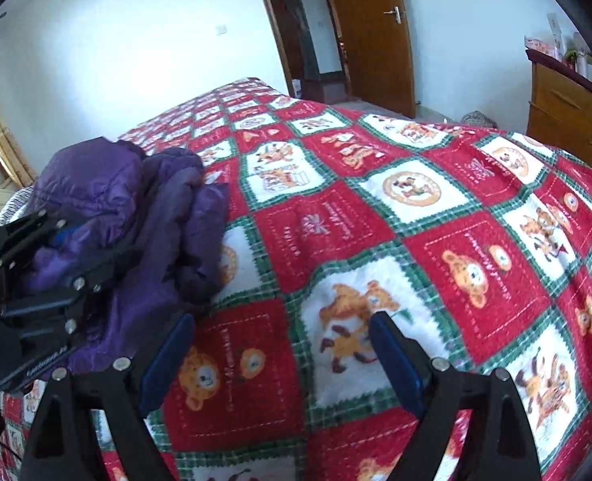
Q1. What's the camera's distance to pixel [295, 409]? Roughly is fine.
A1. 4 inches

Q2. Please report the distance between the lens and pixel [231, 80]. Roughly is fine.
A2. 70 inches

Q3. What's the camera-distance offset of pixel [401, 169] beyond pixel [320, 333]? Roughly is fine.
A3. 3 inches

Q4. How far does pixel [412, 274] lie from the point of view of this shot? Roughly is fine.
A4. 5 inches

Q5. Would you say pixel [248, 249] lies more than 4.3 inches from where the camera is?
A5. yes

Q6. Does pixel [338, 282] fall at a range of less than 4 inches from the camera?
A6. no

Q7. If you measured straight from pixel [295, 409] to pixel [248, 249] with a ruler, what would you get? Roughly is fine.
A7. 5 inches

